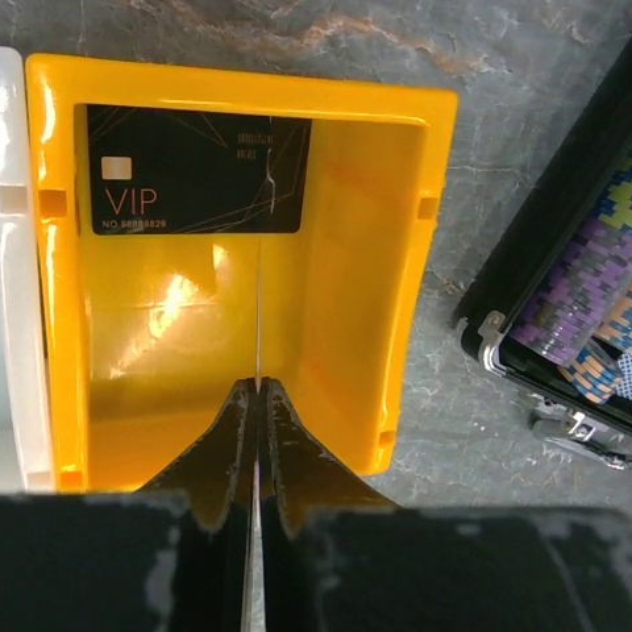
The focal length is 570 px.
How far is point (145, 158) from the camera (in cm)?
21.8
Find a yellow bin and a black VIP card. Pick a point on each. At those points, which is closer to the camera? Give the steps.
Yellow bin: pixel (266, 289), depth ~ 25.9 cm
Black VIP card: pixel (196, 171), depth ~ 22.7 cm
Depths: 22.7 < 25.9
Closer: black VIP card
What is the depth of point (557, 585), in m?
0.031
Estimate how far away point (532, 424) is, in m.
0.358
